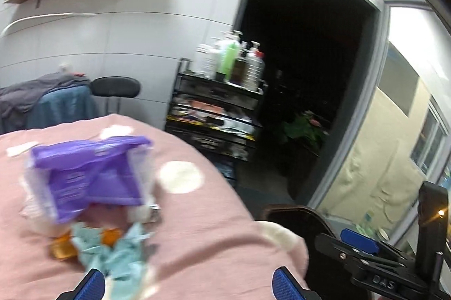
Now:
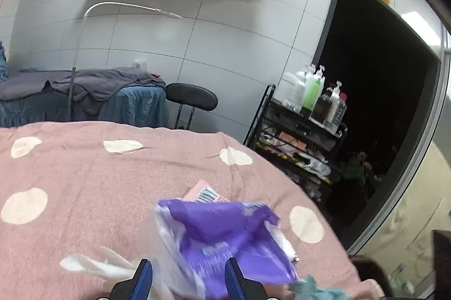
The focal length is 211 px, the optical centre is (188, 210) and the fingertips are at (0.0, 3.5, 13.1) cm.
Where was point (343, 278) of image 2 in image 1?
[217, 223]
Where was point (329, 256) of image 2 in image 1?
[204, 203]
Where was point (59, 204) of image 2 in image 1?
out of view
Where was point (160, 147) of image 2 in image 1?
[49, 141]
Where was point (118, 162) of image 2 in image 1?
[15, 163]
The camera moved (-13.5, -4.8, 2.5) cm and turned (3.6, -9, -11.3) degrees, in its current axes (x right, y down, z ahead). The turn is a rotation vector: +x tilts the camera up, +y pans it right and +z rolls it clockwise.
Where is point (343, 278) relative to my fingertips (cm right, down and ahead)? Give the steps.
Match in image 1: (217, 223)
Lens distortion: too large to triangulate
Depth by eye ≈ 20.8 cm
Right of the camera ≈ 20.0 cm
Down from the camera ≈ 8.8 cm
Offset = (right, down, depth) - fingertips = (20.0, 8.8, 20.8) - (0.0, 3.5, 13.1) = (20.0, 5.3, 7.7) cm
Would closing now pinch that exact spot? no
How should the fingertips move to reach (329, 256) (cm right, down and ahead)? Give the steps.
Match in image 1: (204, 203)
Lens distortion: too large to triangulate
Depth by eye ≈ 24.3 cm
Right of the camera ≈ 19.7 cm
Down from the camera ≈ 6.4 cm
Offset = (right, down, depth) - fingertips = (19.7, 6.4, 24.3) - (0.0, 3.5, 13.1) = (19.7, 2.9, 11.2) cm
Would closing now pinch that exact spot? no
